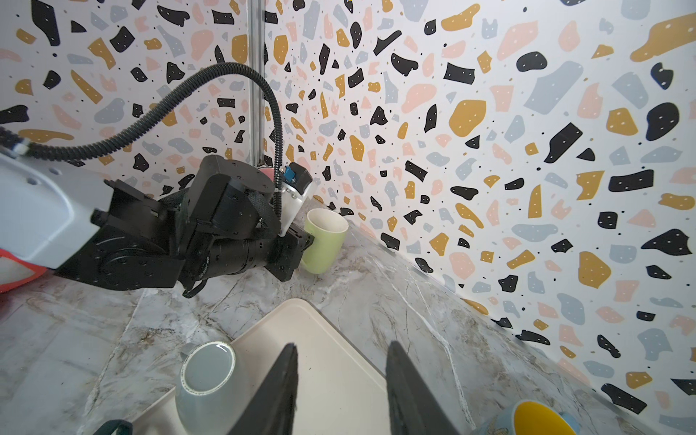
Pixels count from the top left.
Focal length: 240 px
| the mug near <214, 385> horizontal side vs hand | left |
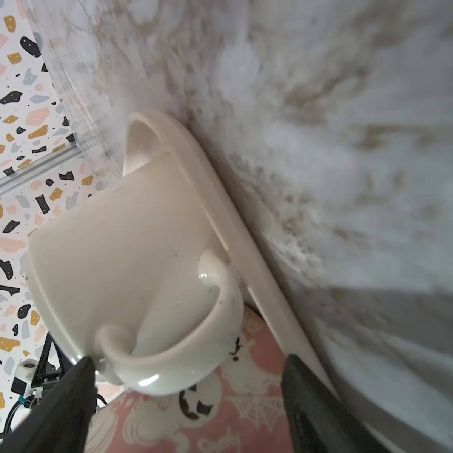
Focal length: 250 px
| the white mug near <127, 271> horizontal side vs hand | left |
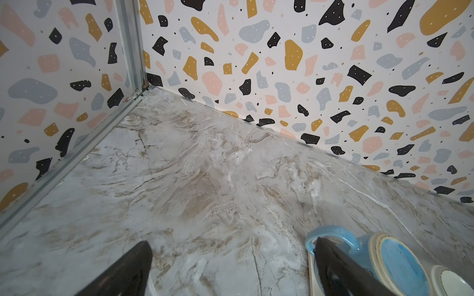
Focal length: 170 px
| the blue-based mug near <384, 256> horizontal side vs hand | right |
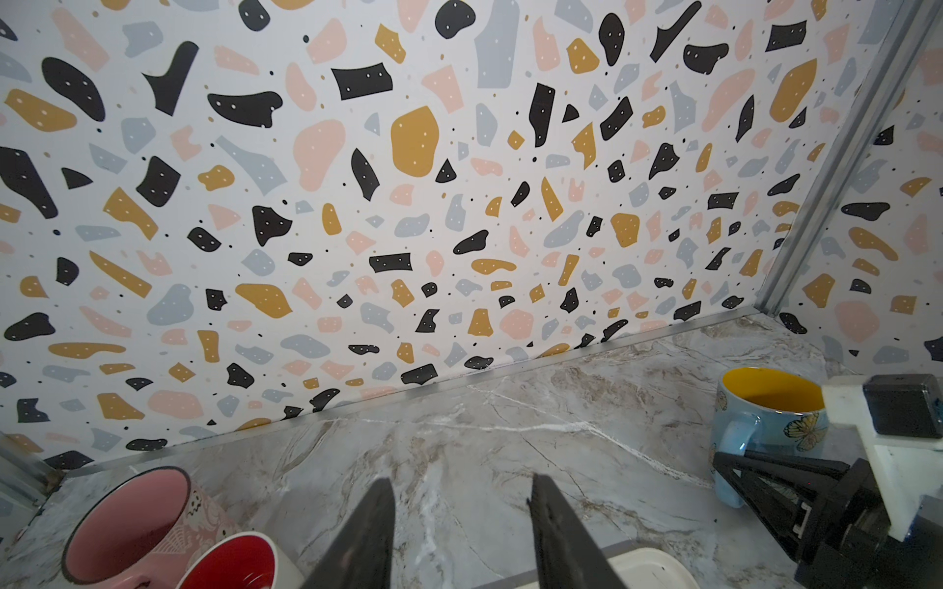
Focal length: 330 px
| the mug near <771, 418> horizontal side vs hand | right |
